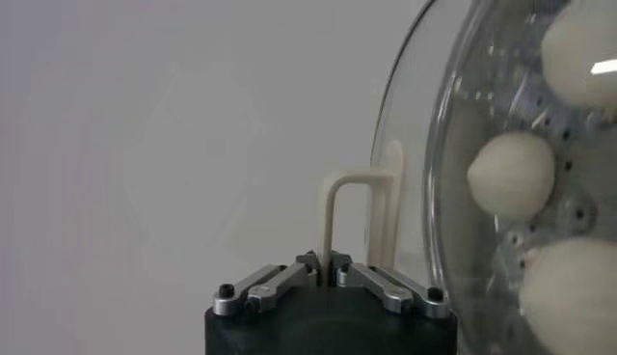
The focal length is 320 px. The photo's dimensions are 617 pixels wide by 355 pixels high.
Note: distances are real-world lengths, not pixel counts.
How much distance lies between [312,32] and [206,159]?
0.803 feet

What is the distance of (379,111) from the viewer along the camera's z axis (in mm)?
470

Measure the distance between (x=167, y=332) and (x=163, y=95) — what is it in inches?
15.31

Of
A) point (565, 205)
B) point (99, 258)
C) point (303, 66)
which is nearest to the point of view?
point (565, 205)

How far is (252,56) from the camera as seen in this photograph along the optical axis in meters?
0.46

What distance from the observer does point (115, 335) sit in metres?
0.53

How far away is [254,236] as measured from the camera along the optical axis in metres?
0.50

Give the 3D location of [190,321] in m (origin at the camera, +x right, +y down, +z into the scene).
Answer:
(-0.200, 0.239, 0.527)

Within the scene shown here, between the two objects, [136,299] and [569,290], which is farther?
[136,299]

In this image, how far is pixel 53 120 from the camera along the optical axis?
483 mm

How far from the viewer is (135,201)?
501mm

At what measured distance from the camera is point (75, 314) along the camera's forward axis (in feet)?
1.74

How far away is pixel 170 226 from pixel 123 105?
198 millimetres

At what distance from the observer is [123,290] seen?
1.720 ft

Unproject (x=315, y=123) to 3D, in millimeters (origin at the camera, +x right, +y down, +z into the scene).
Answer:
(9, -82, 474)

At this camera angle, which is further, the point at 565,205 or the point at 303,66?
the point at 303,66

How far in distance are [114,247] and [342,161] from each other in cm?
39.6

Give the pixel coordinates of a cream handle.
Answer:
[388,217]
